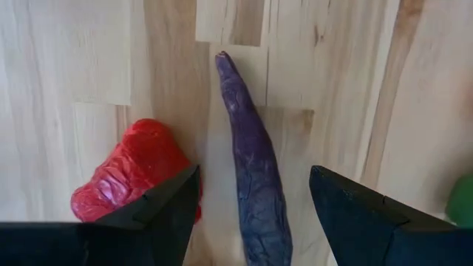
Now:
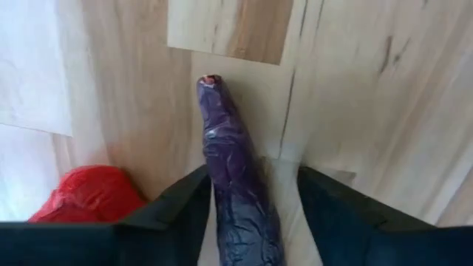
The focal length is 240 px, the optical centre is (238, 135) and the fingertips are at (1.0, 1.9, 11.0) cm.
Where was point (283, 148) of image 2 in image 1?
[268, 100]
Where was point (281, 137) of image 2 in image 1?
[266, 93]
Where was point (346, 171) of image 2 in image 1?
[308, 109]
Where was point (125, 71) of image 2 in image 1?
[169, 59]
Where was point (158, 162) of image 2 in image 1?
[189, 116]
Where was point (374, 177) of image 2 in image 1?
[325, 111]
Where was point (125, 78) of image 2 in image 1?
[169, 64]
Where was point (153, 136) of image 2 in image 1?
[185, 99]
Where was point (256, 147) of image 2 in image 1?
[252, 98]
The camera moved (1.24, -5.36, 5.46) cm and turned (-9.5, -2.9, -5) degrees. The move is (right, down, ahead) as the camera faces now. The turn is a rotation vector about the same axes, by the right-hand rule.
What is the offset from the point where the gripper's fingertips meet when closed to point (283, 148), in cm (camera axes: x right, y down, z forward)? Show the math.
Match in image 1: (268, 100)
Lens distortion: small
Without the rotation = (268, 100) rotated by (9.5, 2.9, 5) degrees = (287, 61)
Shift in y = 61 - 148 = -87 px
Pixels from centre = 61 - 135 = -74 px
Depth = (focal length · move down - pixels from centre · move ahead) / shift = (240 · (-5.36) - (-74) · 5.46) / (-87) = (-1286.4 - (-404.04)) / (-87) = -882.36 / (-87) = 10.1 cm
Right of the camera = (x - centre x) · depth / focal length = (283 - 238) · 10.1 / 240 = 1.9 cm
Down from the camera = (y - centre y) · depth / focal length = (148 - 135) · 10.1 / 240 = 0.5 cm
From the fingertips = (right, down, depth) - fingertips = (1.9, 0.5, 10.1) - (1.0, 1.9, 11.0) = (0.9, -1.4, -0.9) cm
Between the fingers? maybe
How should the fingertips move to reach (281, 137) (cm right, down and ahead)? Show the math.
Match in image 1: (266, 93)
Lens distortion: small
Without the rotation = (266, 93) rotated by (9.5, 2.9, 5) degrees = (285, 53)
Shift in y = 53 - 137 = -84 px
Pixels from centre = 53 - 135 = -82 px
Depth = (focal length · move down - pixels from centre · move ahead) / shift = (240 · (-5.36) - (-82) · 5.46) / (-84) = (-1286.4 - (-447.72)) / (-84) = -838.68 / (-84) = 10.0 cm
Right of the camera = (x - centre x) · depth / focal length = (281 - 238) · 10.0 / 240 = 1.8 cm
Down from the camera = (y - centre y) · depth / focal length = (137 - 135) · 10.0 / 240 = 0.1 cm
From the fingertips = (right, down, depth) - fingertips = (1.8, 0.1, 10.0) - (1.0, 1.9, 11.0) = (0.8, -1.8, -1.0) cm
Between the fingers? no
